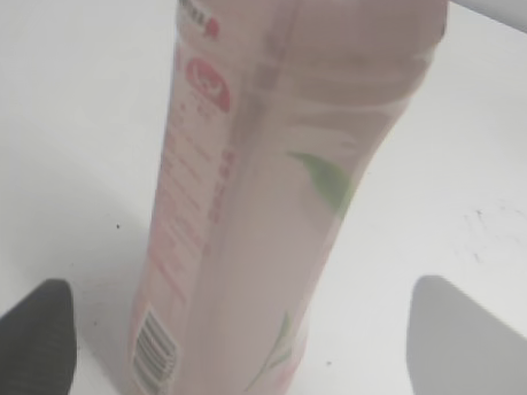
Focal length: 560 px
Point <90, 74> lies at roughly 14 in from the camera.
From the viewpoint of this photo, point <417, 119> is 16 in away.
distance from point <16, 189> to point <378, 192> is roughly 8 in
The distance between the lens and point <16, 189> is 11 in.
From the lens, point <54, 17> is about 16 in away.
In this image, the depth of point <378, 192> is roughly 13 in.
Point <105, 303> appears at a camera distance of 9 in.
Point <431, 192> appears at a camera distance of 13 in.
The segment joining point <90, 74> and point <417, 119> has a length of 9 in.
